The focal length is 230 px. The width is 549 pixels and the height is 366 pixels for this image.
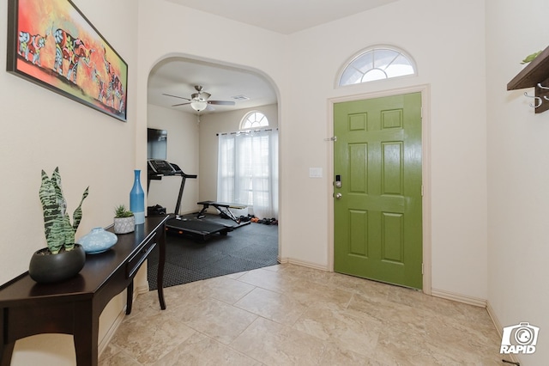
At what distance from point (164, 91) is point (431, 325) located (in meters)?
5.67

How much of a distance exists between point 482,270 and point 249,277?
7.66 feet

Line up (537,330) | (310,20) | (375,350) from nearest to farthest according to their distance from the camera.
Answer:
(537,330)
(375,350)
(310,20)

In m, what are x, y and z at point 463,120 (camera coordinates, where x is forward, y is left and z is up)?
(2.18, -1.80, 0.59)

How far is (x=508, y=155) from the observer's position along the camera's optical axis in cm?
165

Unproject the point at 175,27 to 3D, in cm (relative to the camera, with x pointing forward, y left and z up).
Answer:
(247, 107, 168)

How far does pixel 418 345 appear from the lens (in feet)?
5.40

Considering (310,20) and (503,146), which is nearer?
(503,146)

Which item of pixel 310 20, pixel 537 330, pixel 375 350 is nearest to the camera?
pixel 537 330

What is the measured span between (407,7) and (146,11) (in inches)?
106

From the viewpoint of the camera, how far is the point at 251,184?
614 cm

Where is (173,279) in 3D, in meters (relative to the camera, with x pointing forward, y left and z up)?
(2.65, 1.16, -1.12)

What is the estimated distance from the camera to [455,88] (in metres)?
2.21

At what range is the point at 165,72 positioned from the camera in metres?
3.94

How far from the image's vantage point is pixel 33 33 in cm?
98

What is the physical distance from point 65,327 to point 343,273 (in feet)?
8.52

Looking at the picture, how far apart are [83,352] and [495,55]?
318 centimetres

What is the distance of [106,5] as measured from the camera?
165cm

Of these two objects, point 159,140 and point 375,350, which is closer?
point 375,350

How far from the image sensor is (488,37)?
2.03 meters

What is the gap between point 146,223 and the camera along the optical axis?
1.87m

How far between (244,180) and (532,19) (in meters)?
5.51

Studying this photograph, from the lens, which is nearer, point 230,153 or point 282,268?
point 282,268
